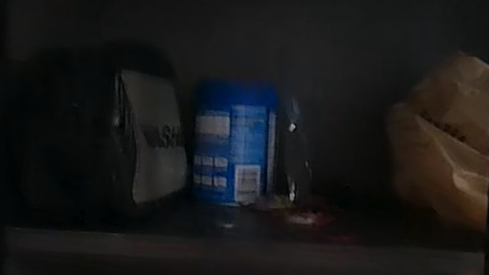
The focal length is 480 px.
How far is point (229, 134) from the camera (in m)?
0.52
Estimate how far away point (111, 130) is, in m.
0.41
